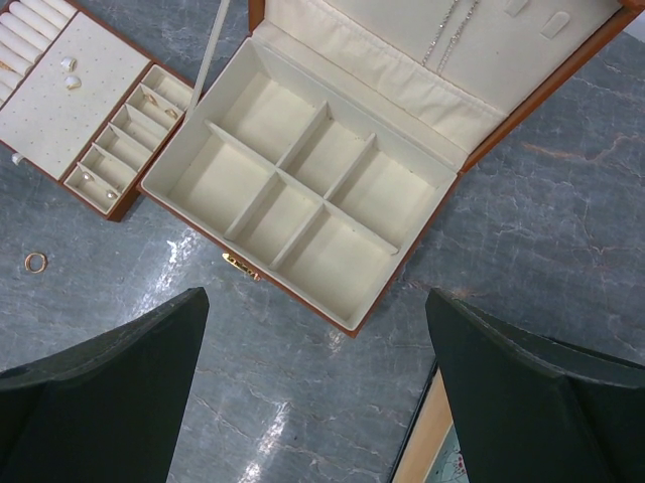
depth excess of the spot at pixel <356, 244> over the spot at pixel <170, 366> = 0.277m
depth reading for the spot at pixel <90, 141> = 0.379m
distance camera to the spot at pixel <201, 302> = 0.144m
